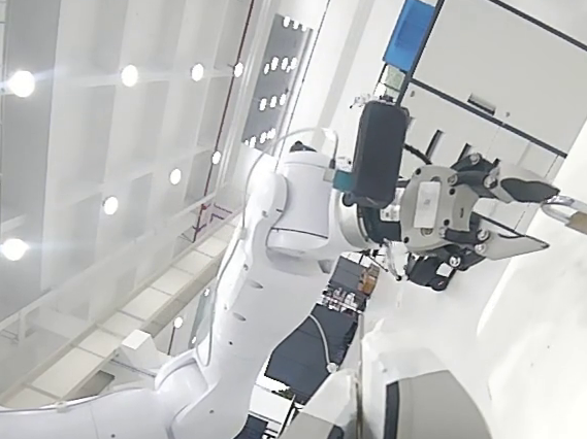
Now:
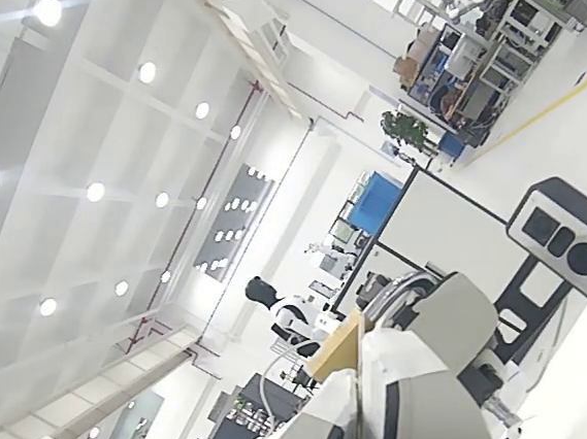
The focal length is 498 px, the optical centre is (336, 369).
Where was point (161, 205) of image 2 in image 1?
[198, 79]
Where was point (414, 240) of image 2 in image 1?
[453, 74]
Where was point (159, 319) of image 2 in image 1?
[217, 204]
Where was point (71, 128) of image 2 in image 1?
[91, 8]
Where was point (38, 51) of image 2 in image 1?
out of view
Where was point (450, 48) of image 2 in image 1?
out of view
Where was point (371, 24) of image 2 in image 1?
out of view
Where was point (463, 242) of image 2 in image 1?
[516, 61]
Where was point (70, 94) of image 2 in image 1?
out of view
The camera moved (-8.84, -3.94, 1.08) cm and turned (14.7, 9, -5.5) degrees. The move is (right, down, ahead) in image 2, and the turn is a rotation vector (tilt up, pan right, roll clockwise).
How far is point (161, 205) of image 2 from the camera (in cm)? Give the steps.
In image 1: (198, 79)
Lens distortion: too large to triangulate
Estimated depth ≈ 566.9 cm
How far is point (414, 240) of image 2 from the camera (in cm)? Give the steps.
In image 1: (453, 74)
Lens distortion: too large to triangulate
Estimated depth ≈ 187.6 cm
